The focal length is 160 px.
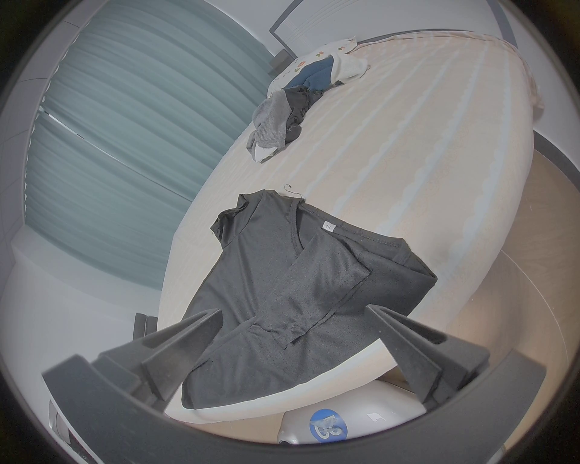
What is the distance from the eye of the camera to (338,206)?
0.714 feet

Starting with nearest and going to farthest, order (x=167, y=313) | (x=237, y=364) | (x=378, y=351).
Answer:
(x=378, y=351) < (x=237, y=364) < (x=167, y=313)

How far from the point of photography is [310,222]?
0.771 feet

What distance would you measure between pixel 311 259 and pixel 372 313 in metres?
0.122

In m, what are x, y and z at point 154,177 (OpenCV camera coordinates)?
(-1.391, -0.563, 1.250)

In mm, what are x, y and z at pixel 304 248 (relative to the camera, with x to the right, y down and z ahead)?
(21, 23, 224)

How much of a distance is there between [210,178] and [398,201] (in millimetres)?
1278

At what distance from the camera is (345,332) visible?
0.140 metres

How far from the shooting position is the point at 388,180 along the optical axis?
17.7cm

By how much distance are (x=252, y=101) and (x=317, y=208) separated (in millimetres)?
1652

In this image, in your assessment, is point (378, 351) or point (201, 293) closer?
point (378, 351)

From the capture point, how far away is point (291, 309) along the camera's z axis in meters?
0.181

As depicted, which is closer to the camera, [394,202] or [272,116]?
[394,202]

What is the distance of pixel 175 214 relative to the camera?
1.556m

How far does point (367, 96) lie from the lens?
27.1 cm

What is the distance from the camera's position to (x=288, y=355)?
6.61 inches

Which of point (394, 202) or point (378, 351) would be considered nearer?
point (378, 351)

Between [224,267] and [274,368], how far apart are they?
9.62 inches

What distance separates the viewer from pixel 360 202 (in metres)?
0.195

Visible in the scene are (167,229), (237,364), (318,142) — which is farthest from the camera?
(167,229)

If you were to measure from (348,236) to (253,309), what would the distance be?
185mm

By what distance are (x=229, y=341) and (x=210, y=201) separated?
0.699m

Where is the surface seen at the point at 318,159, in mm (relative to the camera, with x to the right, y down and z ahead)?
(58, -144, 291)
